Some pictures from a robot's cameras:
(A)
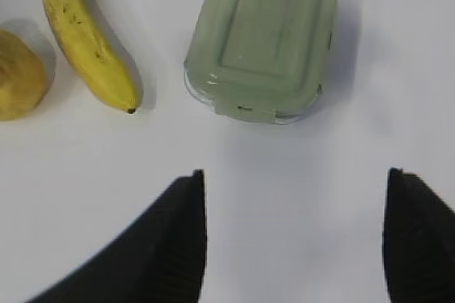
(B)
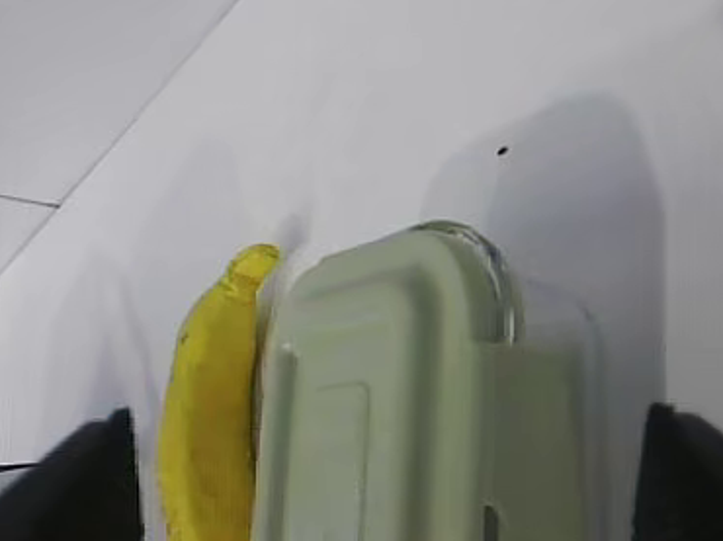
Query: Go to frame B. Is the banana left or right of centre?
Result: left
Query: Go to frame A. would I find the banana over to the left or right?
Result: left
